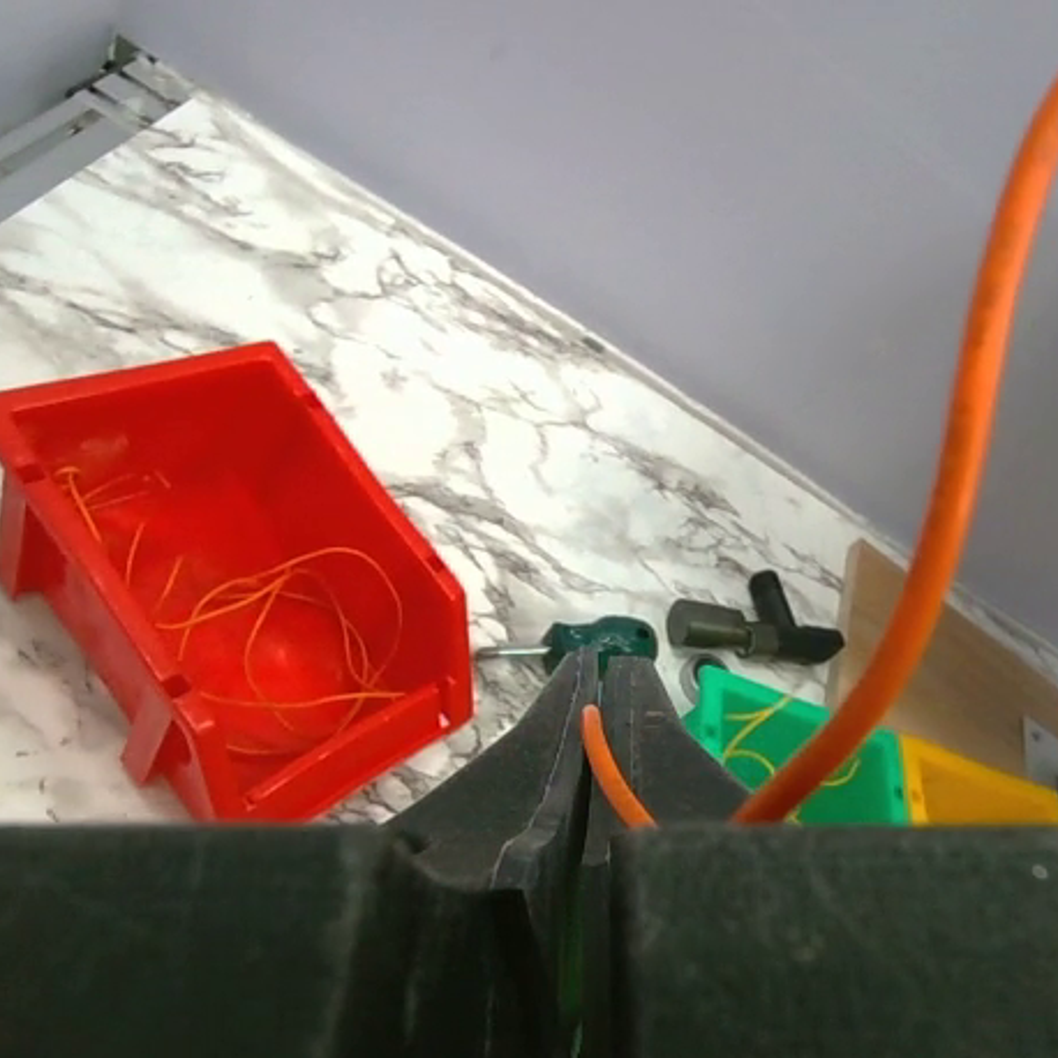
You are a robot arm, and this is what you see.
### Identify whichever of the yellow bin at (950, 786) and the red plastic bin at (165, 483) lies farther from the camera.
The yellow bin.

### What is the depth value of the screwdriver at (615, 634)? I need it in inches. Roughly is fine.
19 inches.

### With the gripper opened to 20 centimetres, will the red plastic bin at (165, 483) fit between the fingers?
Yes.

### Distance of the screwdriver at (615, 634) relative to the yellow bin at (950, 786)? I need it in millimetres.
200 millimetres.

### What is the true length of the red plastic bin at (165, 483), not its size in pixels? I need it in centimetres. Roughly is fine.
18 centimetres.

